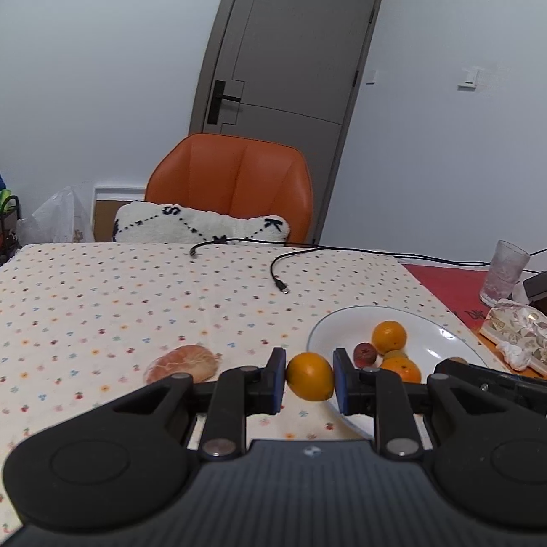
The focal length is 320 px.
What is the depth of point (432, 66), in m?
1.063
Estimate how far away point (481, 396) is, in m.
0.079
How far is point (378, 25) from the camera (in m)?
1.358
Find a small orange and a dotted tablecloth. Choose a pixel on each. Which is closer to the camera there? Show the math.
Small orange: at (310, 375), depth: about 14.0 cm
Dotted tablecloth: at (104, 303), depth: about 30.9 cm
Compare the depths: 14.0 < 30.9
Closer: small orange
